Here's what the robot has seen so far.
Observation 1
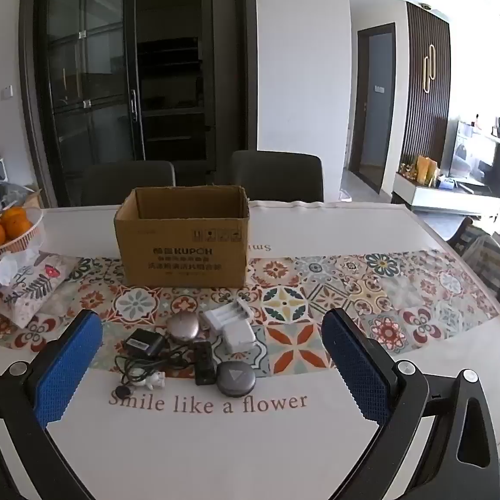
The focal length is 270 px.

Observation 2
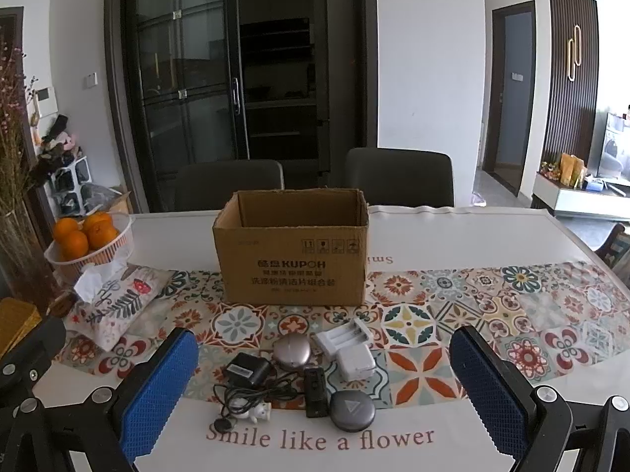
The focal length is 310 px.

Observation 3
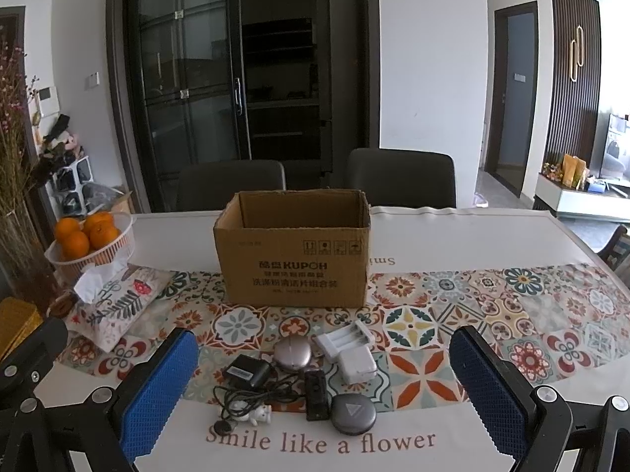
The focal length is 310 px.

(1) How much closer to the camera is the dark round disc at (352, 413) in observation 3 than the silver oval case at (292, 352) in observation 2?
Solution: 0.084 metres
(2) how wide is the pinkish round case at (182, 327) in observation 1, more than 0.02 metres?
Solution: yes
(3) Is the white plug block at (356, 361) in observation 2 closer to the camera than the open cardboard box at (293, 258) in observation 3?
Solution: yes
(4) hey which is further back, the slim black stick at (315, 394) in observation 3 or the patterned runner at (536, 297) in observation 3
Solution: the patterned runner
